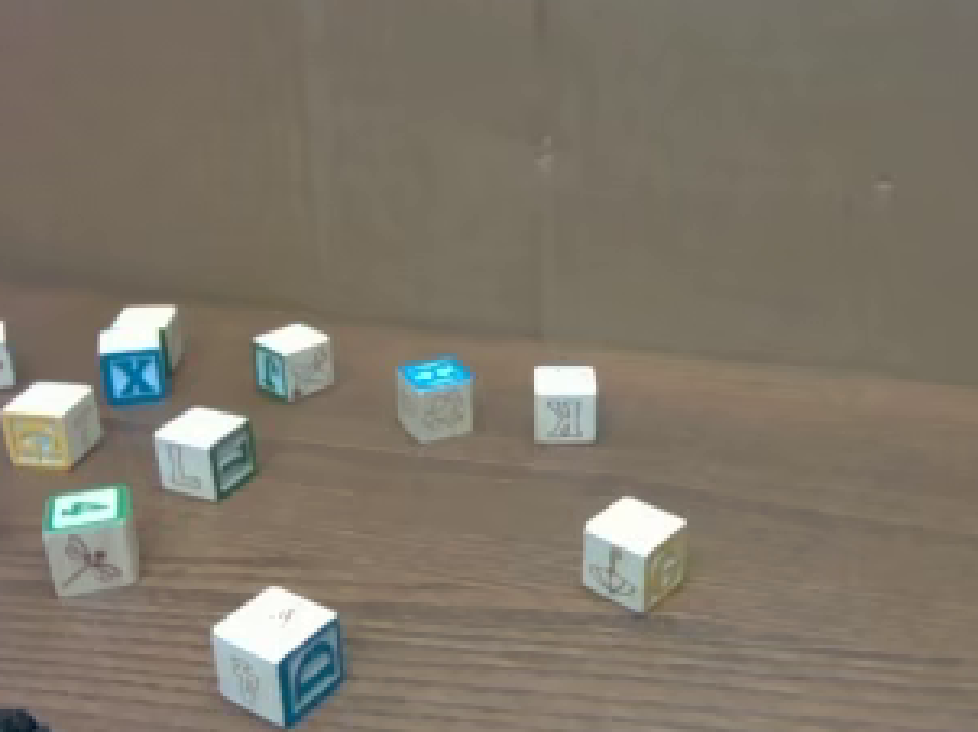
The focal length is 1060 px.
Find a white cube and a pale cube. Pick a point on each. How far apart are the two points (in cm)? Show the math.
White cube: pixel (629, 536), depth ≈ 40.5 cm
Pale cube: pixel (89, 532), depth ≈ 40.1 cm
Difference in the image plane ≈ 20.7 cm
Depth difference = 40.5 − 40.1 = 0.4 cm
Straight-line distance = √(difference in the image plane² + depth difference²) = √(20.7² + 0.4²) = 20.7 cm
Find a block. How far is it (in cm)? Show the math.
Position in the image: (276, 639)
Opposite edges: (217, 622), (334, 685)
Span in the image = √((334 − 217)² + (685 − 622)²) = 133 px
Actual span ≈ 4.4 cm
Distance from the camera = focal length × actual span ÷ span in the image = 1060 × 4.4 ÷ 133 = 35.1 cm
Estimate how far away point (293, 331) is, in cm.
57.0
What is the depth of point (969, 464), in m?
0.525
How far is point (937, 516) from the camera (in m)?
0.479
